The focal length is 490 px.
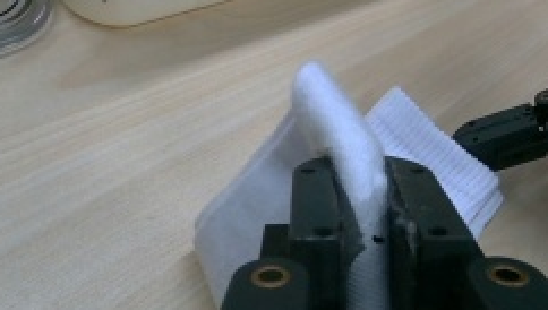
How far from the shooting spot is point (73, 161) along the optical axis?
0.196 m

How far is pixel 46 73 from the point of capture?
0.213m

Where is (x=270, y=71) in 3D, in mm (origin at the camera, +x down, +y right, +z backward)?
(-43, -1, -252)

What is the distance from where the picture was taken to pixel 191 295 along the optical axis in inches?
7.15

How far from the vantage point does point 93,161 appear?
19.8 centimetres

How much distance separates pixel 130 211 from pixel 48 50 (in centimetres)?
8.2

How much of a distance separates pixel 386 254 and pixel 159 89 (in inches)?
6.31

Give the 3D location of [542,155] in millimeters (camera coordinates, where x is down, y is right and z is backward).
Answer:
(0, 128, -223)

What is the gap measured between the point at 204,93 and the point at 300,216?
157 mm

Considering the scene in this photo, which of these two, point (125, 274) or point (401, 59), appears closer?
point (125, 274)

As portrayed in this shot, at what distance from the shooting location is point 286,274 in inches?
2.76

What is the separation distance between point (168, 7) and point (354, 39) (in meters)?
0.107

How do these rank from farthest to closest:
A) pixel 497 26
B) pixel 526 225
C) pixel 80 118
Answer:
pixel 497 26
pixel 526 225
pixel 80 118

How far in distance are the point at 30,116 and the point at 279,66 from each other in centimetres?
11.6

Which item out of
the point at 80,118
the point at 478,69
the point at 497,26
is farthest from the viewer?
the point at 497,26

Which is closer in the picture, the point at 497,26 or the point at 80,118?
the point at 80,118

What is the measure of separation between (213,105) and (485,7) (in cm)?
23.5

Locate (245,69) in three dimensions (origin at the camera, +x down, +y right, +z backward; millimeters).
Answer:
(-43, -13, -248)

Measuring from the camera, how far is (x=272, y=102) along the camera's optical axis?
242mm

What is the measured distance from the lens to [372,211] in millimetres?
95

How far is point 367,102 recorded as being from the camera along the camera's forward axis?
262 millimetres

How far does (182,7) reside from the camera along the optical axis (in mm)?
246

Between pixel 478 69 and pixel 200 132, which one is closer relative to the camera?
pixel 200 132
